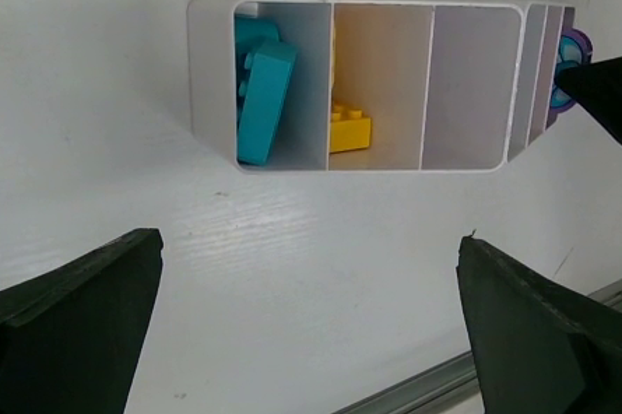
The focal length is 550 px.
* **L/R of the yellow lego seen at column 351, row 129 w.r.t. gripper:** Right.
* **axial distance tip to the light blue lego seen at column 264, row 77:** 14.5 cm.
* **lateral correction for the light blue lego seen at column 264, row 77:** Left.
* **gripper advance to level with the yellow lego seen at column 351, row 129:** 16.4 cm.
